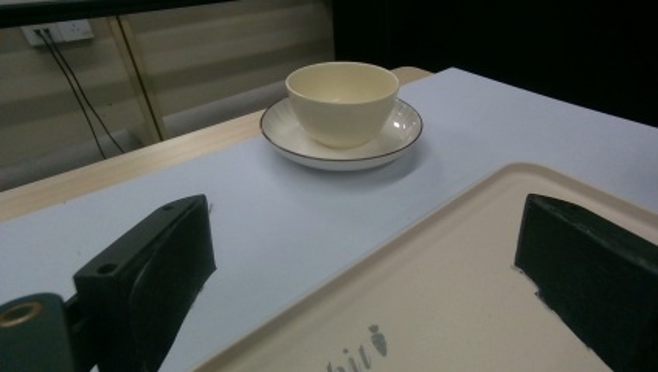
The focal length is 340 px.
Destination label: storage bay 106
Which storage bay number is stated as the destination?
The stated destination is storage bay 106.
How far does the saucer at pixel 404,127 lie from the point of view of this shot in cm? No need to be exact.
39
is the camera less than 71 cm away from pixel 72,64
Yes or no?
no
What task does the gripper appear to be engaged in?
Picking up or placing a bowl
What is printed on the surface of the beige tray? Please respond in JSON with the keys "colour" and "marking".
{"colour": "grey", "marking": "lettering and a small carrot-like shape"}
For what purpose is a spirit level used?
A spirit level is used to check whether a surface is exactly horizontal or vertical.
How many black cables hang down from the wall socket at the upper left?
There are two black cables hanging from the wall socket.
